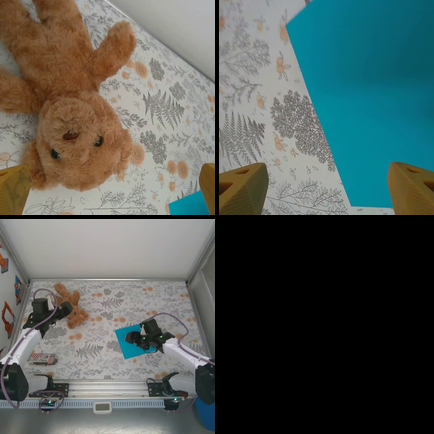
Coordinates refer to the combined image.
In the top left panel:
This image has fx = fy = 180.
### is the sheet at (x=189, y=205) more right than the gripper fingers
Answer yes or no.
yes

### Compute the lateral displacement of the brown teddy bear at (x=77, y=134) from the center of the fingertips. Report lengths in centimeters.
left: 3.6 centimeters

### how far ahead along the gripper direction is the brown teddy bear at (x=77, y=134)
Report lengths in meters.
about 0.077 meters

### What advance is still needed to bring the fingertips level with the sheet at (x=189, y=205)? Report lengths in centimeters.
about 18.9 centimeters

